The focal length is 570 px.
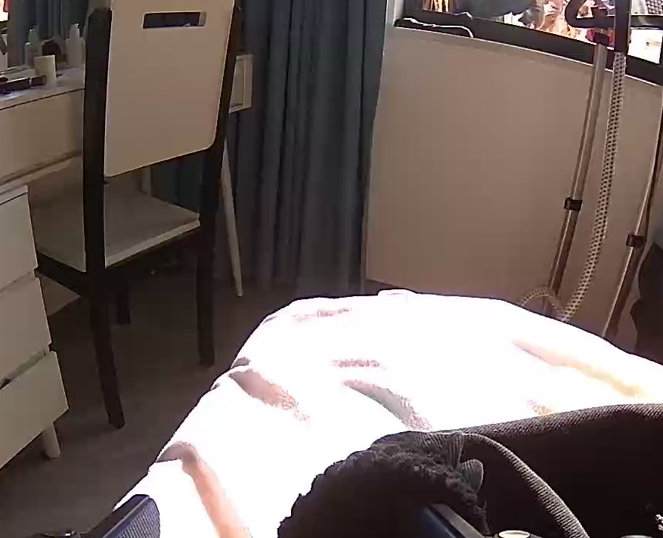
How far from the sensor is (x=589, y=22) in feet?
3.605

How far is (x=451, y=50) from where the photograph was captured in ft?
4.675

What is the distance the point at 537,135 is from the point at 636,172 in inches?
11.22

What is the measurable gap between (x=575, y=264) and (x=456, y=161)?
0.424 m

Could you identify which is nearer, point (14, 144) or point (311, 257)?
point (14, 144)

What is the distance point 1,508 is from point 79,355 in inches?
21.28

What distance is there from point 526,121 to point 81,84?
1072 mm

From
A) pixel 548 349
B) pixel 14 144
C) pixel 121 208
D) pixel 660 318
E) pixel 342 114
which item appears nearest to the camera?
pixel 548 349

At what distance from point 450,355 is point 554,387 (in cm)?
7.2

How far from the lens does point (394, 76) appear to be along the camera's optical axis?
1504mm

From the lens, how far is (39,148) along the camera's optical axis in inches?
34.06

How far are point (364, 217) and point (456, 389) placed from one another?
130.9cm

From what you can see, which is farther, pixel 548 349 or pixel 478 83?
pixel 478 83

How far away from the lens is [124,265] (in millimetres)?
1084

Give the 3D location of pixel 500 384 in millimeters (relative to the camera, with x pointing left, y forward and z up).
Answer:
(-106, 340, -69)

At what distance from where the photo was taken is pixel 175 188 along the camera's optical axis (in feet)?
5.311

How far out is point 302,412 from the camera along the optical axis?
0.310m

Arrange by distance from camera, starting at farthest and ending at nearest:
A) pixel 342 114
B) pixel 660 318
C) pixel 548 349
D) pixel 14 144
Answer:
pixel 342 114 > pixel 660 318 > pixel 14 144 > pixel 548 349

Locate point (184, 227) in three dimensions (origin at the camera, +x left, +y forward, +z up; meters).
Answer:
(0.323, 1.236, 0.099)

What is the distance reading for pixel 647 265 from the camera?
120.7 cm

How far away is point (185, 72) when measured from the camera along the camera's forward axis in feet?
3.264

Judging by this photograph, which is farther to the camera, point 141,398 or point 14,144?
point 141,398

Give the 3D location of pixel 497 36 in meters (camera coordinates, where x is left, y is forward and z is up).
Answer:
(-0.463, 1.441, 0.660)
